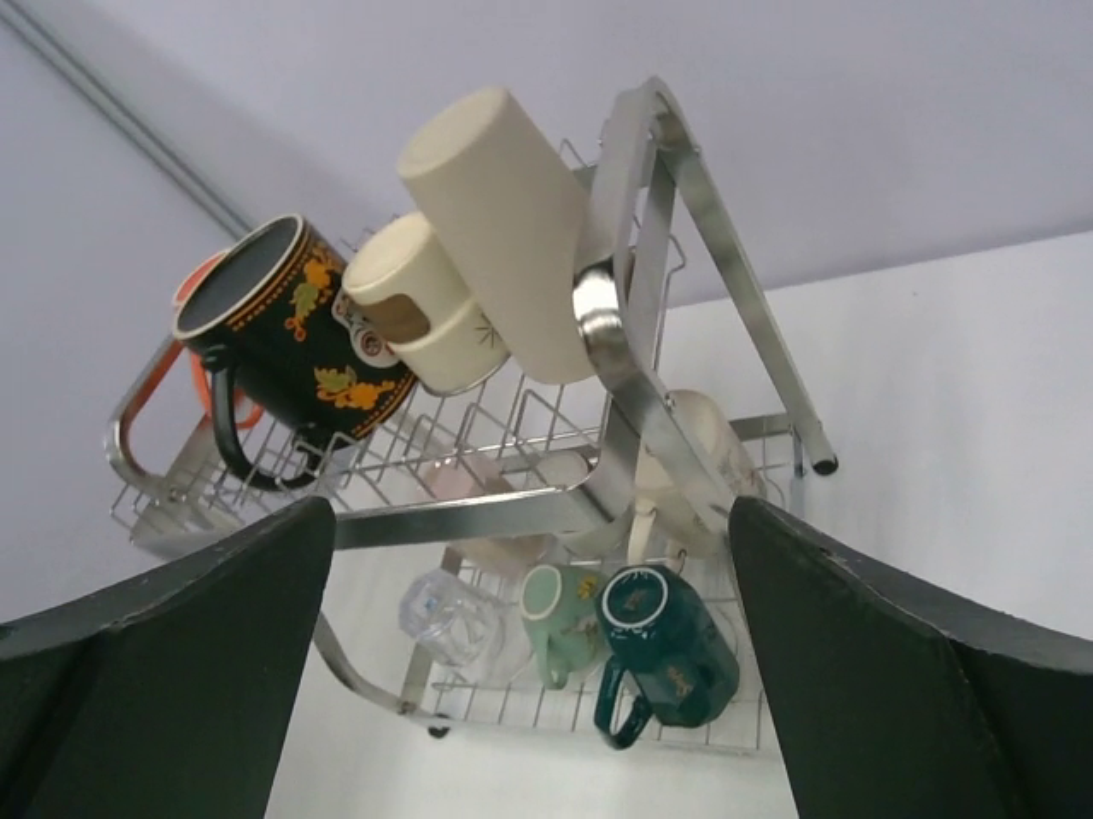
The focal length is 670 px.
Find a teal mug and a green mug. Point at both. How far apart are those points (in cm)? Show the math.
Teal mug: at (666, 640), depth ~ 43.6 cm
Green mug: at (555, 592), depth ~ 55.8 cm
Gap across the image ~ 7.1 cm
Depth gap = 55.8 - 43.6 = 12.2 cm
Distance = sqrt(gap across the image**2 + depth gap**2) = sqrt(7.1**2 + 12.2**2) = 14.1 cm
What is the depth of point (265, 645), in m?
0.112
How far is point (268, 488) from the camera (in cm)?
38.1
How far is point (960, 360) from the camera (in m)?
0.612
